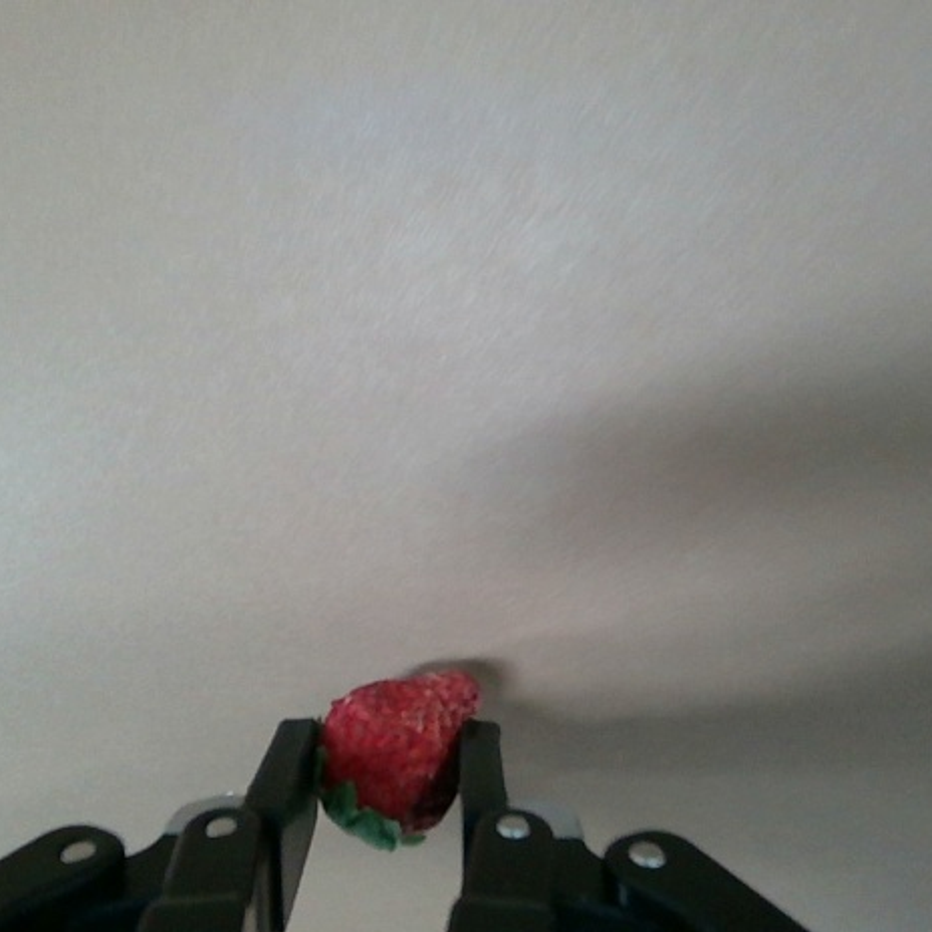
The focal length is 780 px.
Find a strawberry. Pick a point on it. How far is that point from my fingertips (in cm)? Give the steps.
Where the fingertips would meet: at (391, 768), depth: about 16.4 cm
Strawberry: at (392, 752), depth: about 14.4 cm
Ahead = object depth - fingertip depth = 14.4 - 16.4 = -2.0 cm
Right of the fingertips: about 0.1 cm
Down from the fingertips: about -1.0 cm
Straight-line distance = sqrt(ahead^2 + right^2 + down^2) = sqrt((-2.0)^2 + 0.1^2 + (-1.0)^2) = 2.2 cm
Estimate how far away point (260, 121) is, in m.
0.17
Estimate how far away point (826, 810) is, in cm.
15.6
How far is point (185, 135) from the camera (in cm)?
17.6
